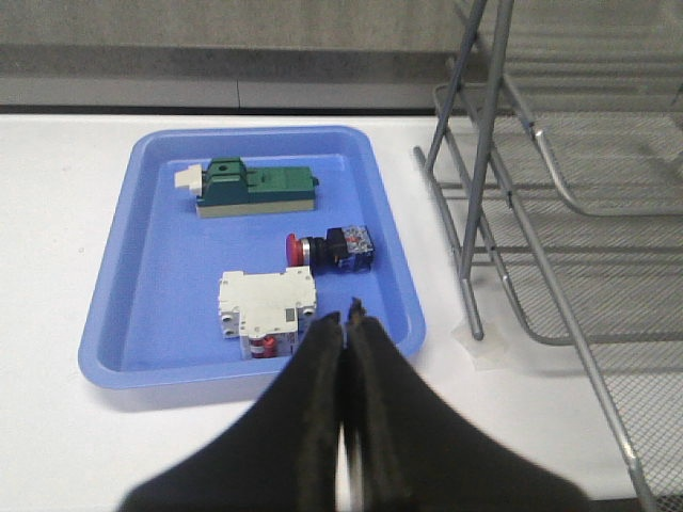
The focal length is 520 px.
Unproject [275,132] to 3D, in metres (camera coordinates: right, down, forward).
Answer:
(-0.077, -0.115, 0.605)

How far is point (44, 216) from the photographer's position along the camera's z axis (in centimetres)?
53.3

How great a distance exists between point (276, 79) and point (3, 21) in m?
0.329

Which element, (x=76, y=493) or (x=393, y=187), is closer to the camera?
(x=76, y=493)

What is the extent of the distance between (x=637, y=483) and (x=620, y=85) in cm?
33.3

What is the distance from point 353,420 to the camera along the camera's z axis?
0.099 meters

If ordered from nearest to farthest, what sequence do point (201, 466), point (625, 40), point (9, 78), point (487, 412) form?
point (201, 466) < point (487, 412) < point (625, 40) < point (9, 78)

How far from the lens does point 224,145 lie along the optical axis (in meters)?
0.601

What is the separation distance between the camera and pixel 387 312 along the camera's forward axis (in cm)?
45.5

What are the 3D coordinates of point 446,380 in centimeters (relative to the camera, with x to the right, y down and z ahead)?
(8.3, 11.8, 41.7)

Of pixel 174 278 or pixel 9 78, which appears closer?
pixel 174 278

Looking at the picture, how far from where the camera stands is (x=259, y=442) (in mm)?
71

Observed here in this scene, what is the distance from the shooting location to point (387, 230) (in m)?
0.495

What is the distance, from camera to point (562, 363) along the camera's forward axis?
1.425ft

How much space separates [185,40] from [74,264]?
11.87 inches

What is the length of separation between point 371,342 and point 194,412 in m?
0.326

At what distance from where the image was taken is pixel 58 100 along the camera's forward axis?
26.27 inches

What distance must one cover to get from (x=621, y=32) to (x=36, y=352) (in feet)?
2.042

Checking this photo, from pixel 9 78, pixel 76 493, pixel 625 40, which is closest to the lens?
pixel 76 493

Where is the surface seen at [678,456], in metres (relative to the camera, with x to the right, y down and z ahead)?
(0.240, 0.160, 0.375)

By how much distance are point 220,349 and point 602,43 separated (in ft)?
1.523

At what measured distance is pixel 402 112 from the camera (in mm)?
710

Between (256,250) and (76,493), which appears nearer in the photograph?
(76,493)
